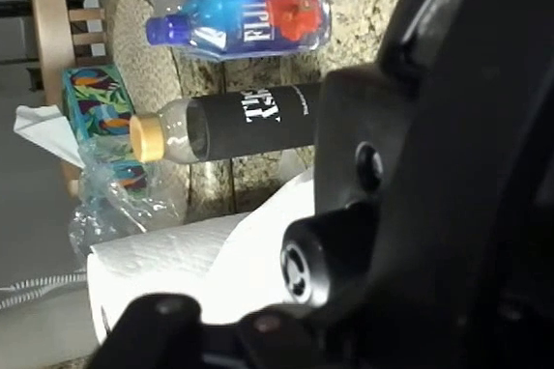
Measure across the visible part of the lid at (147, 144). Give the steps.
Physical span ≈ 4.8 cm
Endpoints: (147, 114), (147, 161)
Span in pixels = 161 - 114 = 47 px
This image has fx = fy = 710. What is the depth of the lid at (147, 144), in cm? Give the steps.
Distance from the camera = focal length · physical span / span in pixels = 710 · 4.8 / 47 = 72.5 cm
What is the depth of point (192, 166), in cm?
93.0
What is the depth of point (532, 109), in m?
0.11
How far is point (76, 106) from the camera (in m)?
1.10
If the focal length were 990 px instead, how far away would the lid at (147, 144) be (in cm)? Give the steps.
Distance from the camera = focal length · physical span / span in pixels = 990 · 4.8 / 47 = 101.1 cm
